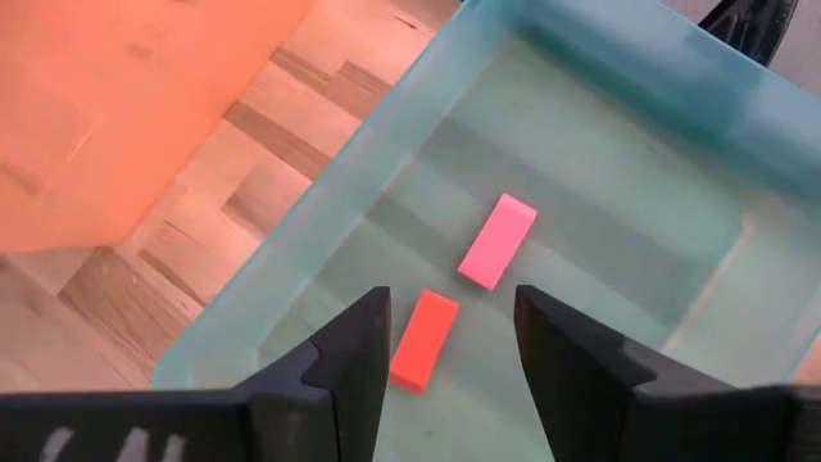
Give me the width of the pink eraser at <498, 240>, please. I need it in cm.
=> It's about 2.1 cm across.
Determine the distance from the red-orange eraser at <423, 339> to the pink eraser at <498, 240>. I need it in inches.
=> ~2.5 in
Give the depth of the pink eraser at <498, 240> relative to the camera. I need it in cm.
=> Approximately 21.9 cm.
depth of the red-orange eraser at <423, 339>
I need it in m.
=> Estimated at 0.210 m.
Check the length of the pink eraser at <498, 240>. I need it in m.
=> 0.051 m end to end.
